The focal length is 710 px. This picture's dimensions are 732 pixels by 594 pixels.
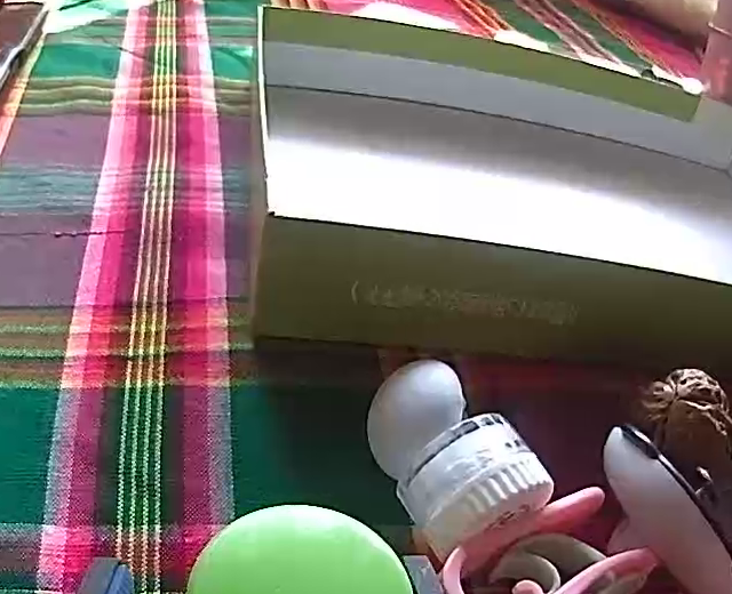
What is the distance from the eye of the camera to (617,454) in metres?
0.136

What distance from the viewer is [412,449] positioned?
134 mm

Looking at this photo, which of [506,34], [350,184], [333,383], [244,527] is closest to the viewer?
[244,527]

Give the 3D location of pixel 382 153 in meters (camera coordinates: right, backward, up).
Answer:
(0.007, -0.248, 0.051)

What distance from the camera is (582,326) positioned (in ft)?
0.583

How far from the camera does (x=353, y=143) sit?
0.821 feet

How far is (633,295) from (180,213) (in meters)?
0.128

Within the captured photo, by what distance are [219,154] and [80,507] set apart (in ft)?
0.452

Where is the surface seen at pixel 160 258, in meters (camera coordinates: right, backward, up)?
(-0.055, -0.186, 0.011)

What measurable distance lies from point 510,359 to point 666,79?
31.7cm

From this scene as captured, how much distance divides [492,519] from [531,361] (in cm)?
7.0

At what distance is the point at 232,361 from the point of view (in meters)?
0.163

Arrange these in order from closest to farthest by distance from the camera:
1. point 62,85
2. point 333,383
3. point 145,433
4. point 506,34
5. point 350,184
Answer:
point 145,433 → point 333,383 → point 350,184 → point 62,85 → point 506,34

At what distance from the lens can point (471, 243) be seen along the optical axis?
156 mm

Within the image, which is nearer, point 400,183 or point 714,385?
point 714,385

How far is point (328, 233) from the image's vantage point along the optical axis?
15.1 centimetres

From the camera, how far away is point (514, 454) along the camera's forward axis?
0.127 m

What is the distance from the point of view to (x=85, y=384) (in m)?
0.150

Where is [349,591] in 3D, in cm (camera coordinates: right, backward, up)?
(-0.2, -9.5, -4.2)

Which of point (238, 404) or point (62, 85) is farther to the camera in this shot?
point (62, 85)

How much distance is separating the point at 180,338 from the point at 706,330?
14.2 centimetres

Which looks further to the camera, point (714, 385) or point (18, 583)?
point (714, 385)

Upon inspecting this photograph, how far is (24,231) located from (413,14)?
0.277m
